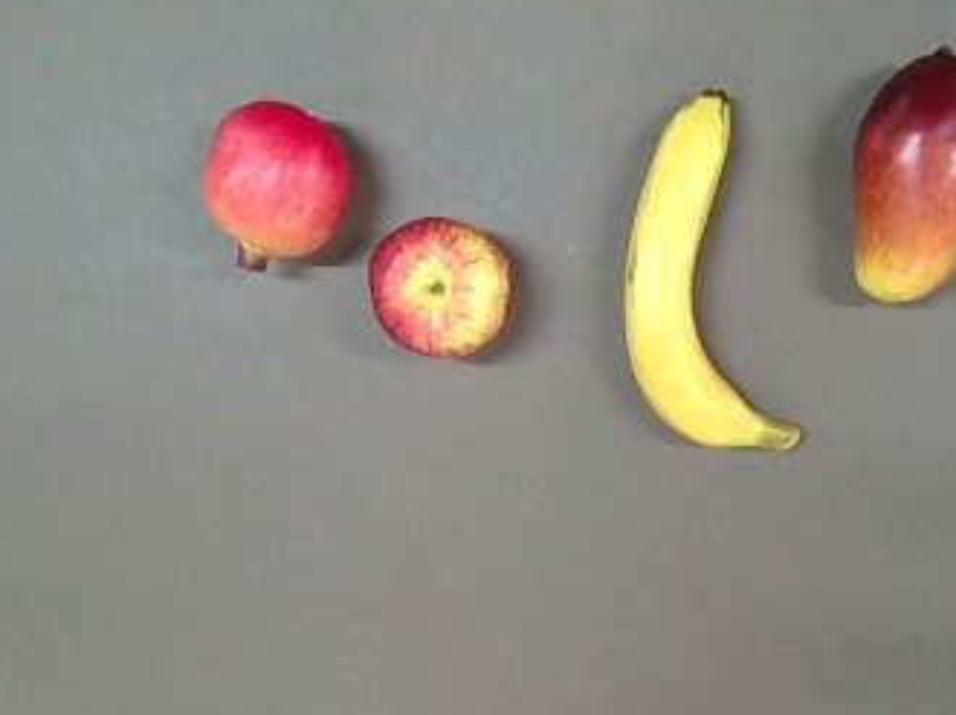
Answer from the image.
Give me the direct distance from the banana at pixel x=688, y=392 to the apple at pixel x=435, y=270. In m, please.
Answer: 0.145
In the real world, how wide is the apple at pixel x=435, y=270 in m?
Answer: 0.071
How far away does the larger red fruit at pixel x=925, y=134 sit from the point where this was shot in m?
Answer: 0.540
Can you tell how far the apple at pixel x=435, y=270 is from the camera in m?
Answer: 0.569
